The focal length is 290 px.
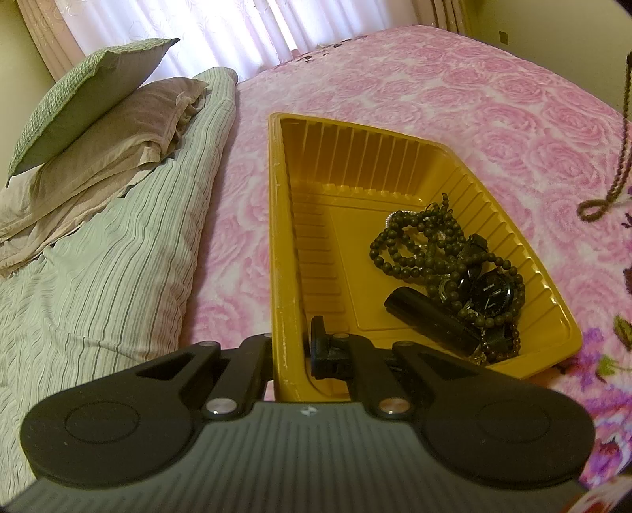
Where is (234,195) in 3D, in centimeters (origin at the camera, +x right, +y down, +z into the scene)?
(-12.5, -9.2, 47.9)

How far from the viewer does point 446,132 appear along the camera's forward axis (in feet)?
1.308

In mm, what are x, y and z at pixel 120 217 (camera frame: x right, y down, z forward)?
(-284, -49, 375)

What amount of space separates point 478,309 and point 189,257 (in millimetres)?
323

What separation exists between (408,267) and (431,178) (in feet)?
0.464

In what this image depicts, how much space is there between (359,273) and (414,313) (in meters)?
0.055

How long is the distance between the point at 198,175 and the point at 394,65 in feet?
2.068

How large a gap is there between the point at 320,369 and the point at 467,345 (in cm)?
13.6

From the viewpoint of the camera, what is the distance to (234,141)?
659 mm

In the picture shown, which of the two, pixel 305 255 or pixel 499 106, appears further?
pixel 499 106

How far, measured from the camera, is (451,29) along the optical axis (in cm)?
138.1

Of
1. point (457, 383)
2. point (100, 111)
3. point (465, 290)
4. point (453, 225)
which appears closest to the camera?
point (457, 383)

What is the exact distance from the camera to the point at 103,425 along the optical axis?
0.041 meters

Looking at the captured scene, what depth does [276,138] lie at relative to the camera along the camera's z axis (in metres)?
0.226

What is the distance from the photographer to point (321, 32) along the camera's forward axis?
1.424 m

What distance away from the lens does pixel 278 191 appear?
0.175 metres

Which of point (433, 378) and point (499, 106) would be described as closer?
point (433, 378)

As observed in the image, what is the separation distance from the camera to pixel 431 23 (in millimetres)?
1393

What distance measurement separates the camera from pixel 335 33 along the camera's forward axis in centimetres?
143.5

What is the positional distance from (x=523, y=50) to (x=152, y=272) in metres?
2.183

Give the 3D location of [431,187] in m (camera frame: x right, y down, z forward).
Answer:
(0.141, -0.072, 0.313)

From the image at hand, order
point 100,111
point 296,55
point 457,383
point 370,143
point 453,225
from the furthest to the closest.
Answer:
1. point 296,55
2. point 100,111
3. point 370,143
4. point 453,225
5. point 457,383
